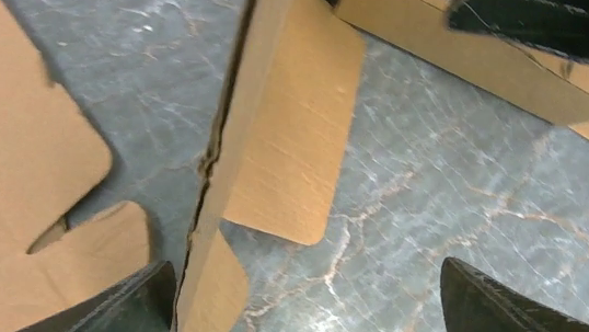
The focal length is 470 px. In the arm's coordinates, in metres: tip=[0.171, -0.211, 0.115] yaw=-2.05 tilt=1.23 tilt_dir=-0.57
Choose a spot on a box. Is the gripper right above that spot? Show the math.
Box: pixel (280, 126)
Where the gripper would land: (259, 313)
Offset right in the picture ≈ 0.004 m
Offset up in the picture ≈ 0.096 m
Picture right, in the arm's axes = (cos(yaw), sin(yaw)) = (cos(-2.05), sin(-2.05)) = (-0.461, -0.887)
Picture up, in the arm's axes = (-sin(yaw), cos(yaw)) = (0.887, -0.461)
Move = offset right × picture right + offset up × picture up = 0.004 × (-0.461, -0.887) + 0.096 × (0.887, -0.461) = (0.083, -0.048) m
Target = tip + move = (0.171, -0.211) + (0.083, -0.048) = (0.254, -0.259) m
Distance to move = √(0.083² + (-0.048)²) = 0.096 m
Lined up (within 0.02 m)? 0.096 ≥ 0.02, so no
